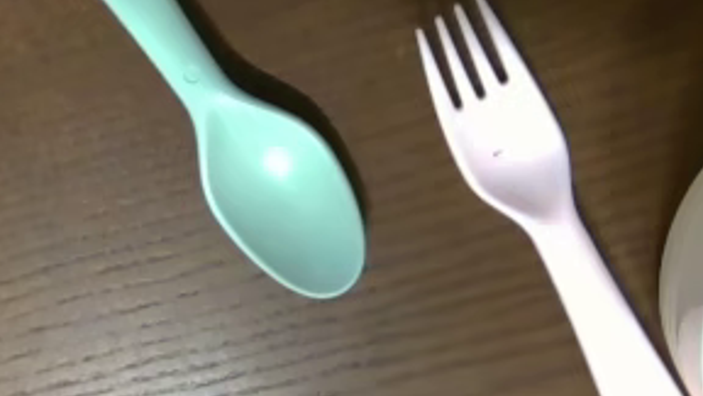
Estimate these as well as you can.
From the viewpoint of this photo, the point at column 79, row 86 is 0.20m away.
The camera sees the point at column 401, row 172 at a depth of 0.21m.
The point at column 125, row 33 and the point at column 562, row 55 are 0.11m apart.
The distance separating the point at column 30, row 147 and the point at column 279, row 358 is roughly 0.09m.
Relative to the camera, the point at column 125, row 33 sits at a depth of 0.19m.
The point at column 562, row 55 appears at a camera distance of 0.21m.
